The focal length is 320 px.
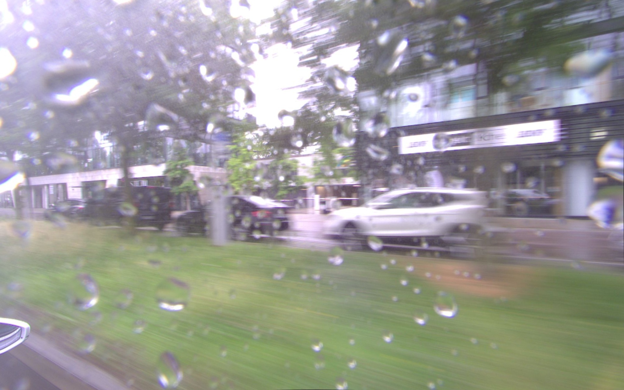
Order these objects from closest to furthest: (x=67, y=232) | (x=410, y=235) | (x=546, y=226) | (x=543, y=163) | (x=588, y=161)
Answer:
1. (x=410, y=235)
2. (x=67, y=232)
3. (x=546, y=226)
4. (x=588, y=161)
5. (x=543, y=163)

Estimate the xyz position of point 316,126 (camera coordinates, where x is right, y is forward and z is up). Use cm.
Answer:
(7, 592, 132)

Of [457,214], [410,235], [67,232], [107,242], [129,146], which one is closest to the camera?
[457,214]

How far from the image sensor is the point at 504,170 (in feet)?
53.2

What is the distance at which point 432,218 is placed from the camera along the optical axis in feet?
24.1

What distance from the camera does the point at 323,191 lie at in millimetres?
35910

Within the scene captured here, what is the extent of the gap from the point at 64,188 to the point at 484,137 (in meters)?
53.5

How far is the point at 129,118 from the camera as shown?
30.2 ft

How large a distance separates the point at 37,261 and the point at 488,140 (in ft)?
28.2

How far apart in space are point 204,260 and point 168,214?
336 inches

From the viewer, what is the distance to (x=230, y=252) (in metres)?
7.55

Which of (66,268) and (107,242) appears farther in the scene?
(107,242)

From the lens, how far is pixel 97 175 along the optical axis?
3804 centimetres

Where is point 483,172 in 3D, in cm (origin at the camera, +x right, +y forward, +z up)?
(255, 475, 41)

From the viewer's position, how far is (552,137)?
47.2 ft

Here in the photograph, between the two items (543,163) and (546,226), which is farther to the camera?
(543,163)

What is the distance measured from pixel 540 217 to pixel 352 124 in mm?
13724

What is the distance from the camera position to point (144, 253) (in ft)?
26.0

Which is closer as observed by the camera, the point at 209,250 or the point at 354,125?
the point at 354,125

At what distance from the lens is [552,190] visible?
49.5 ft

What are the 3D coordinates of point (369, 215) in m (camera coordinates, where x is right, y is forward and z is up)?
(1.44, 8.07, -0.37)

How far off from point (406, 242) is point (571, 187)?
12279mm

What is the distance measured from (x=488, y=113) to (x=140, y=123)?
10241 mm
